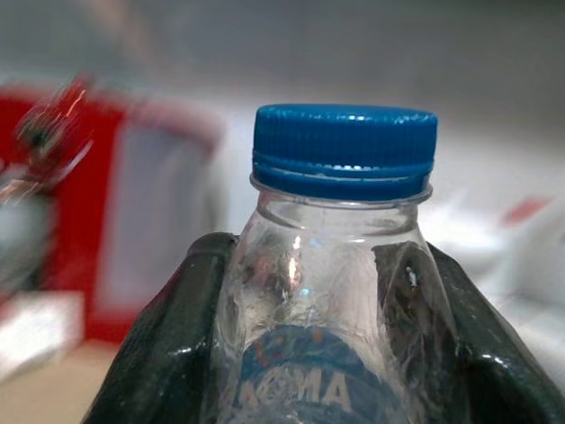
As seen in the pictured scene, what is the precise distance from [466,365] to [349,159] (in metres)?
0.040

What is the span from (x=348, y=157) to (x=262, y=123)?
0.057 ft

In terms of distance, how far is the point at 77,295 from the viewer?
0.392 m

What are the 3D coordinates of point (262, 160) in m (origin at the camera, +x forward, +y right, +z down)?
(0.067, -0.004, -0.010)

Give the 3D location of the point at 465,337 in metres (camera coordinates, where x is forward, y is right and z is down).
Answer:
(0.064, 0.032, 0.022)

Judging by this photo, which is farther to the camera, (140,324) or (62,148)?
(62,148)

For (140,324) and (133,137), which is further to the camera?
(133,137)

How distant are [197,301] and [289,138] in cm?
3.3

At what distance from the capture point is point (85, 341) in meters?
0.392

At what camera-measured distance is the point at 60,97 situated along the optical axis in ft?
1.215

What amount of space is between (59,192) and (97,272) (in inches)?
3.77

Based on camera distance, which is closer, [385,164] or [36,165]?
[385,164]

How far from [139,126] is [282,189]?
353mm

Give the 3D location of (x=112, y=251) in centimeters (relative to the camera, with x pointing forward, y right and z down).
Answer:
(39.0, -18.4, 4.3)

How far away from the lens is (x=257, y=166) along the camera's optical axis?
69mm

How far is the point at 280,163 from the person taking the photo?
64 millimetres

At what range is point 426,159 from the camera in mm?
64

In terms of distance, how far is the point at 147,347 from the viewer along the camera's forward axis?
0.058 metres

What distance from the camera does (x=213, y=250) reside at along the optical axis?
0.253 ft

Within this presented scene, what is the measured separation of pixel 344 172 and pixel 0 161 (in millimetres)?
458

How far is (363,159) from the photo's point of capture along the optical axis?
0.061 meters
